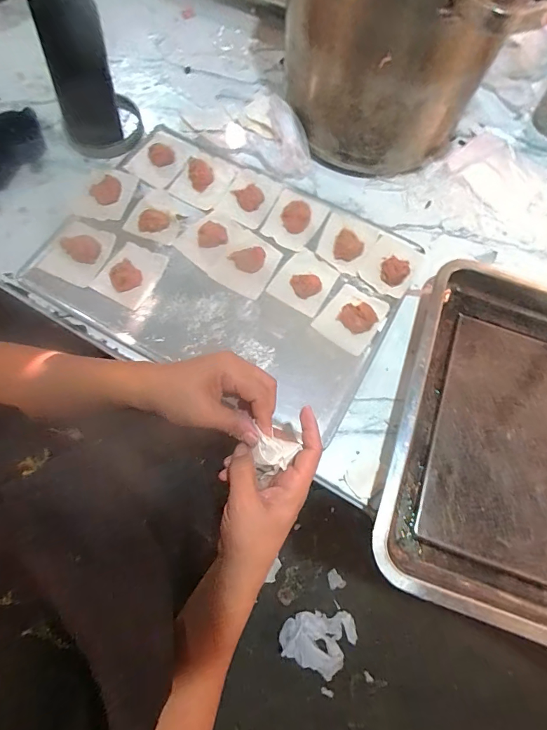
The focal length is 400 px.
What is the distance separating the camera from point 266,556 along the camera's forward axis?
0.319m

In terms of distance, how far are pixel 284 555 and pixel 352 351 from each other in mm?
758

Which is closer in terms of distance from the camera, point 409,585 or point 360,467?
point 409,585

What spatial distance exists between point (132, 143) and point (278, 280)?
1.079 ft

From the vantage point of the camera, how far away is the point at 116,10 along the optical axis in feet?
2.433

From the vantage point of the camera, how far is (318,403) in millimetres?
479

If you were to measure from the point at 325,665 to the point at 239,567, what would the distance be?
84.5 centimetres

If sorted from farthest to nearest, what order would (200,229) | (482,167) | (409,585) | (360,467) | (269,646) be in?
1. (269,646)
2. (482,167)
3. (200,229)
4. (360,467)
5. (409,585)

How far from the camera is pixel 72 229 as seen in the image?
55.1 centimetres

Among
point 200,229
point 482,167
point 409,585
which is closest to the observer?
point 409,585

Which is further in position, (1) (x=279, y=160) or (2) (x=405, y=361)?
(1) (x=279, y=160)

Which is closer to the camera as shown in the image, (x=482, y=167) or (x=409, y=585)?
(x=409, y=585)

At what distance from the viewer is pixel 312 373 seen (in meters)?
0.497

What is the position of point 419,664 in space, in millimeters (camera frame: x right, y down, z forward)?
(349, 717, 960)

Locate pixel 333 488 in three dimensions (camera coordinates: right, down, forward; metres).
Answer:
(0.068, 0.141, 0.455)

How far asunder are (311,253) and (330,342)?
0.135 m

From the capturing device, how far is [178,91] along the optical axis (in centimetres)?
68.2

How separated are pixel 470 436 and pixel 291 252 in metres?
0.329

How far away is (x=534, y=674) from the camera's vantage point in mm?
901

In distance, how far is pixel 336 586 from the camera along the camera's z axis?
3.343ft

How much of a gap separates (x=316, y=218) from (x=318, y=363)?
0.219 meters

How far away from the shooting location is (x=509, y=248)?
1.914 ft

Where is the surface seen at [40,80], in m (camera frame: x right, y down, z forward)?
(-0.387, -0.472, 0.664)
